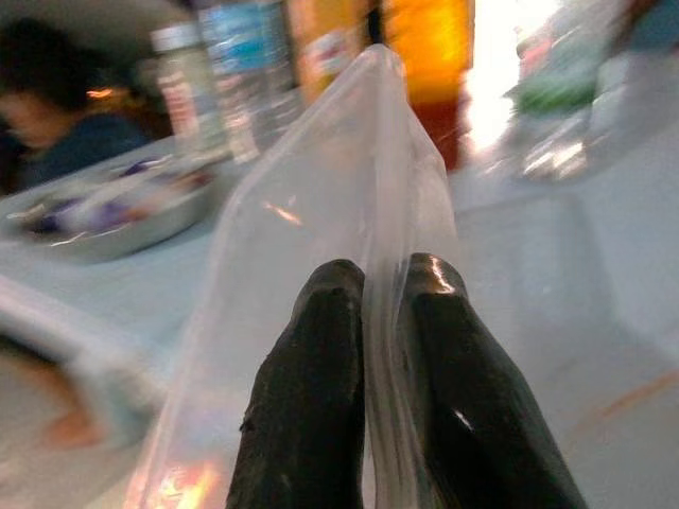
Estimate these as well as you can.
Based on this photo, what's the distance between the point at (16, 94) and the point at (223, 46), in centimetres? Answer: ~70.6 cm
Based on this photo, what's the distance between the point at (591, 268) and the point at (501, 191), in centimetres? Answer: ~11.5 cm
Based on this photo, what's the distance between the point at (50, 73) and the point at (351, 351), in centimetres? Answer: ~105.8 cm
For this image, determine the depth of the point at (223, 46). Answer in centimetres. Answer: About 40.5 cm.
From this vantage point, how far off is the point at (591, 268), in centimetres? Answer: Depth: 22.2 cm.
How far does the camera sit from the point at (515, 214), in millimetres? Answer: I'd estimate 288 mm.
